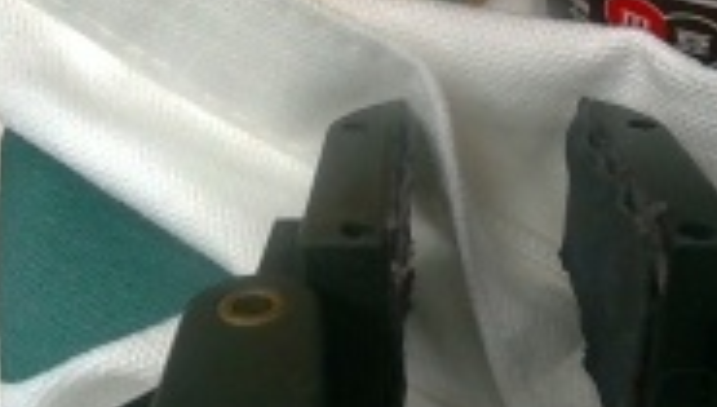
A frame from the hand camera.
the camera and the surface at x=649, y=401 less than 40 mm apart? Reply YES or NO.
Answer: NO
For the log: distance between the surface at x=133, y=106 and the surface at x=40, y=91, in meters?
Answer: 0.013 m
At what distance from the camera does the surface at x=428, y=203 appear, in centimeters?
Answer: The depth is 9.3 cm.
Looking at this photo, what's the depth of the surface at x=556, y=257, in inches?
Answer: It's 3.9 in away.
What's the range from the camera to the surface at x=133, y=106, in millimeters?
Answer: It's roughly 110 mm from the lens.
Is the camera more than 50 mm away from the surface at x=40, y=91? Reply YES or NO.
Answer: YES
